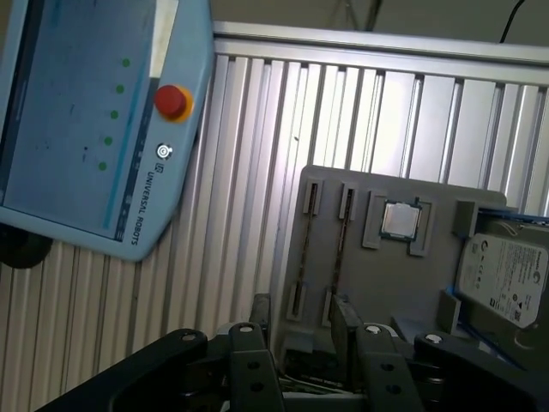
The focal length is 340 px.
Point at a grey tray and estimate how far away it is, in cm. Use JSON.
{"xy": [404, 283], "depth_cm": 34.6}
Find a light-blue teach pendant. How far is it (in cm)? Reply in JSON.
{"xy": [77, 112], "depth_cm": 35.6}
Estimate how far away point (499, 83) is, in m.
0.336
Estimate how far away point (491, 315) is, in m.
0.270
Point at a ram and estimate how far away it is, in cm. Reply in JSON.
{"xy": [304, 254], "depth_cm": 35.2}
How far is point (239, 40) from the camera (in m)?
0.360
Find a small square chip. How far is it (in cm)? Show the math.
Pixel: (399, 221)
Endpoints: (396, 238), (404, 204)
Span in the image = sqrt((404 - 396)^2 + (238 - 204)^2) = 35 px
Physical span ≈ 3.5 cm
Distance = focal length * physical span / span in the image = 340 * 3.5 / 35 = 34.0 cm
